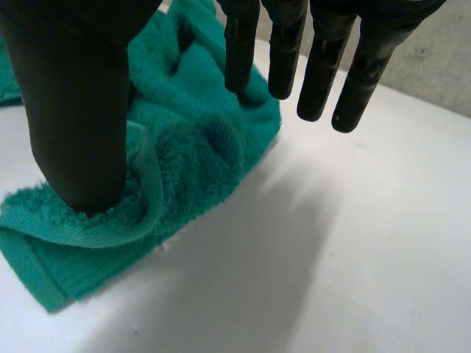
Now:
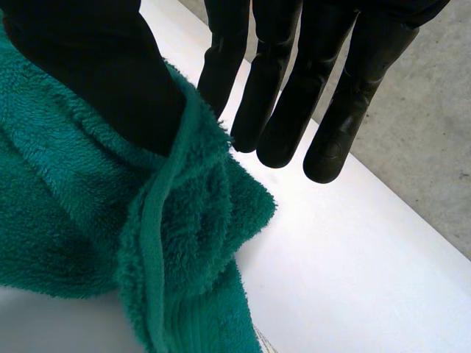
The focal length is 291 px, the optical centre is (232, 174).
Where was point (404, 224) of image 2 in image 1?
out of view
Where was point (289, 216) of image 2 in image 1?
[396, 175]
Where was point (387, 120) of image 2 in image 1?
[448, 48]
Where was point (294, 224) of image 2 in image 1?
[404, 182]
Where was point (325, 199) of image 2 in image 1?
[419, 149]
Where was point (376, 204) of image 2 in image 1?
[470, 138]
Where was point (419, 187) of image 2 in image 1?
out of view
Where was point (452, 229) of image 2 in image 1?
out of view
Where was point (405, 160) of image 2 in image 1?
out of view
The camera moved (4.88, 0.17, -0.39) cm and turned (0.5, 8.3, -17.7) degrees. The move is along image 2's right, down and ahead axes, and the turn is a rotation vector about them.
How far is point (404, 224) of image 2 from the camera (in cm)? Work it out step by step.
Same point in image 1: out of view, so can't triangulate
Depth by eye: about 47.8 cm
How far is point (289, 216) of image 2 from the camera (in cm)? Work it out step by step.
Same point in image 1: (396, 175)
Lens distortion: small
Corrected for the turn = (396, 175) rotated by (-0.5, -8.3, 17.7) degrees = (337, 218)
Disparity in x = 337 - 289 = 48 px
Pixels from centre = 337 - 232 = 105 px
Depth = (focal length * move right - pixels from centre * move ahead) / disparity = (291 * 4.88 - 105 * (-0.39)) / 48 = (1420.08 - (-40.95)) / 48 = 1461.03 / 48 = 30.4 cm
